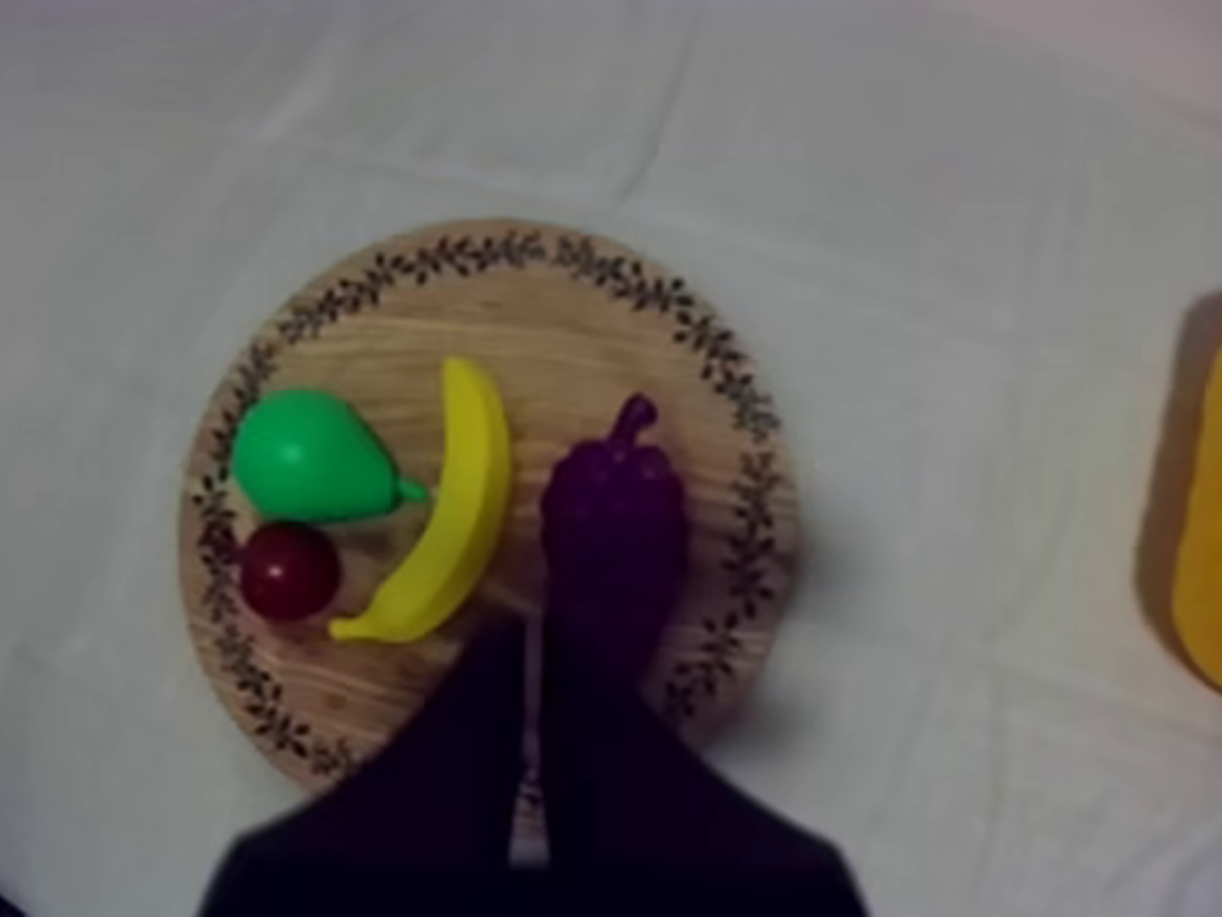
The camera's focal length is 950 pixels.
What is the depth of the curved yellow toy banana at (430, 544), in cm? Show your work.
Real size ≈ 12.4 cm
Edge pixels: (389, 640), (497, 394)
Size in pixels = √((497 − 389)² + (640 − 394)²) = 269 px
Depth = focal length × real size / size in pixels = 950 × 12.4 / 269 = 43.8 cm
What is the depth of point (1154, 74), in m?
0.467
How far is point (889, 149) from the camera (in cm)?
48.3
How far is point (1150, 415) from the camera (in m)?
0.429
